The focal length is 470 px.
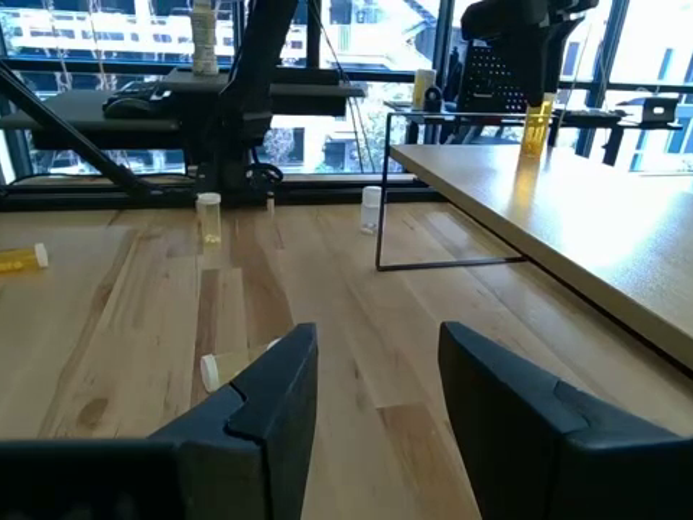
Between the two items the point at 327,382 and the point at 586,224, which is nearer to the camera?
the point at 586,224

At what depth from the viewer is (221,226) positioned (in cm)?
65.0

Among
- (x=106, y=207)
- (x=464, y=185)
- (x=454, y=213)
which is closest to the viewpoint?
(x=464, y=185)

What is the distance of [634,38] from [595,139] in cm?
84.9

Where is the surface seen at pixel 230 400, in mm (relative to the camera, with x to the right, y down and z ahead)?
(-17, 21, 68)

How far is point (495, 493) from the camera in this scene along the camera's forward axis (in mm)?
77

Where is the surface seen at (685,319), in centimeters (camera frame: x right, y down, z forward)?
(13.8, 2.5, 19.1)

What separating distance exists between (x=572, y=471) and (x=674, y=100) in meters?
3.247

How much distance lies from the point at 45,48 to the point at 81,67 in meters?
0.242

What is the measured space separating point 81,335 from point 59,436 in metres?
0.119

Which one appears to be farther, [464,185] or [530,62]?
[530,62]

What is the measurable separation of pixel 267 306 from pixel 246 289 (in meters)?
0.045

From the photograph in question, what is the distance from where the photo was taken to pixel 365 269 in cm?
55.2

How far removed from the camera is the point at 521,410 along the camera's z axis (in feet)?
0.224

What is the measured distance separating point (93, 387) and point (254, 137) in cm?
44.8

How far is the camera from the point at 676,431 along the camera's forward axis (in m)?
0.338

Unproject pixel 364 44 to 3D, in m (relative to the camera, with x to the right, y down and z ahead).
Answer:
(0.131, -1.599, 3.459)

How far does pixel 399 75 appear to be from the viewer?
11.619 feet

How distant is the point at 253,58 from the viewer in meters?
0.627

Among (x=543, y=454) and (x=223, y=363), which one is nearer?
(x=543, y=454)

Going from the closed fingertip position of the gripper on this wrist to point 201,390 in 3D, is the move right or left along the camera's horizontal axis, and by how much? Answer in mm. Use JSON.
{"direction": "left", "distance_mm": 118}

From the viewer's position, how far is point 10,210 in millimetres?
652

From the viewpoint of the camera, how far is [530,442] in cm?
6.6

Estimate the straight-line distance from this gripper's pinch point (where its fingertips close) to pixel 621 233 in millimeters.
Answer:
233

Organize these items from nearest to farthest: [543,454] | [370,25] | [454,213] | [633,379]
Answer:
[543,454] → [633,379] → [454,213] → [370,25]

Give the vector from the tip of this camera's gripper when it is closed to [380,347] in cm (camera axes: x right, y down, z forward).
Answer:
(2.0, 5.8, 30.1)

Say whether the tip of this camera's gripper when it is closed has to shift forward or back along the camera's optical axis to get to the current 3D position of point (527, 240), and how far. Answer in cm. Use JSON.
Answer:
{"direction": "forward", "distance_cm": 16.6}
